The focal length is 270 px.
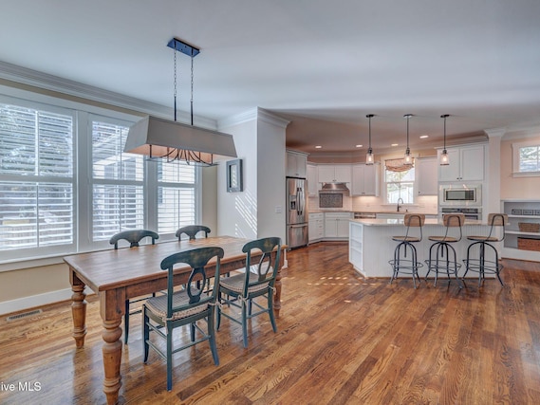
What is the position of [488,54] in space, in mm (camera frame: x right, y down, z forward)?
(2160, -1470, 2817)

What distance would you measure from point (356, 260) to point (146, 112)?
4.20 m

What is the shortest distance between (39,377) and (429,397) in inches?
107

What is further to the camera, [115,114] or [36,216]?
[115,114]

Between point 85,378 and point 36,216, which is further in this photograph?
point 36,216

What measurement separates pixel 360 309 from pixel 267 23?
10.1 ft

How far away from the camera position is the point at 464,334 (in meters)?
2.68

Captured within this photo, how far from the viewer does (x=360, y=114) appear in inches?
187

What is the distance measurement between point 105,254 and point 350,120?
4485mm

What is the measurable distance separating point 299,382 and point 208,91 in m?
3.42

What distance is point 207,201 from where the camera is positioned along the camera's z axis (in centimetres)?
493

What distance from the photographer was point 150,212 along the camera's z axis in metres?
4.14

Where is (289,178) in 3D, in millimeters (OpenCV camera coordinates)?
(456, -558, 6449)

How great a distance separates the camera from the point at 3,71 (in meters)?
2.85

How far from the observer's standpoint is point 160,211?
428 cm

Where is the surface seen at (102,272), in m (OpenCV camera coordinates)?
(-1.22, 0.51, 1.92)

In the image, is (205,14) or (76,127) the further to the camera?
(76,127)

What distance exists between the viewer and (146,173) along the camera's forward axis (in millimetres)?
4076

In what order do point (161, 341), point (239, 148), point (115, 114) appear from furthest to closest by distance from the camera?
point (239, 148) → point (115, 114) → point (161, 341)

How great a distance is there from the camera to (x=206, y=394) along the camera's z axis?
1.80 meters

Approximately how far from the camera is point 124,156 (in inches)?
151

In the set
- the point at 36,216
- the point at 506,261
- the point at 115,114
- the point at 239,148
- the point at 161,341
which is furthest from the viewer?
the point at 506,261

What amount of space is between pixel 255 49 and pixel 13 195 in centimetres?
308
